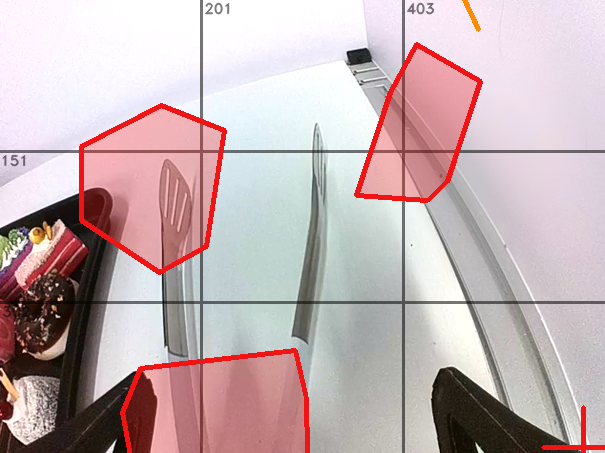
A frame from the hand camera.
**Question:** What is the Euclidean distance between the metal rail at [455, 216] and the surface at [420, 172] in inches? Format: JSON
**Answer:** {"result_in": 1.9}

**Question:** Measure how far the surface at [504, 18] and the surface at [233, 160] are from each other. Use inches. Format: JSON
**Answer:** {"result_in": 9.2}

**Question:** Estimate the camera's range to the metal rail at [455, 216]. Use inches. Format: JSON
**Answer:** {"result_in": 8.0}

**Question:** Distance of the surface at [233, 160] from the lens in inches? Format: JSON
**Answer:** {"result_in": 11.0}

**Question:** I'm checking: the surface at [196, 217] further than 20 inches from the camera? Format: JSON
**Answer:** {"result": false}

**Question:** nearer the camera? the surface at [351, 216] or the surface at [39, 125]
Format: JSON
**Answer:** {"result": "surface at [351, 216]"}

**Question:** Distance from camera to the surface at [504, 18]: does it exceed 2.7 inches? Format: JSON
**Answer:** {"result": true}

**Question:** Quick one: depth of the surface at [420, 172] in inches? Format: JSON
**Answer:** {"result_in": 9.3}

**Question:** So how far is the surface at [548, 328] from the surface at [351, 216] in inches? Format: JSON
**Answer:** {"result_in": 5.7}

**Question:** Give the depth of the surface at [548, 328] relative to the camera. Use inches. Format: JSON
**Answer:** {"result_in": 5.9}

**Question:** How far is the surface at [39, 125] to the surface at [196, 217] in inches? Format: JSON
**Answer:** {"result_in": 15.1}

